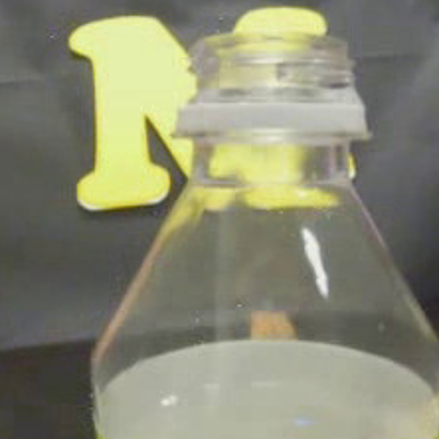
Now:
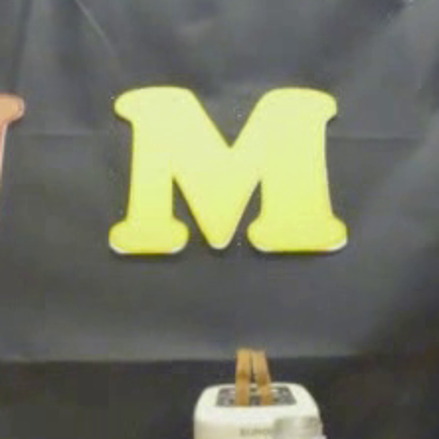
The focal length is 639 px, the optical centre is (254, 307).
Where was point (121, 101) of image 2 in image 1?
[76, 36]
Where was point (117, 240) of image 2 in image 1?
[87, 195]
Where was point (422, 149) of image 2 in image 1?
[426, 65]
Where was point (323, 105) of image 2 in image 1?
[309, 24]
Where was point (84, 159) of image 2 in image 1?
[38, 106]
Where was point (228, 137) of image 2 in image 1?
[204, 65]
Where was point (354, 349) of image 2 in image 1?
hidden
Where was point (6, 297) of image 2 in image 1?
out of view
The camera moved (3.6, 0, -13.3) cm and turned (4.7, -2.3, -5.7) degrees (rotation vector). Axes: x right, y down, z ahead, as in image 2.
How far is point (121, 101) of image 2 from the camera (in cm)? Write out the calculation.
In image 1: (76, 36)
Lens distortion: too large to triangulate
Depth by eye ≈ 85.6 cm
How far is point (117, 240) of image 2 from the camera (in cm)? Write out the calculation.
In image 1: (87, 195)
Lens distortion: too large to triangulate
Depth by eye ≈ 85.1 cm
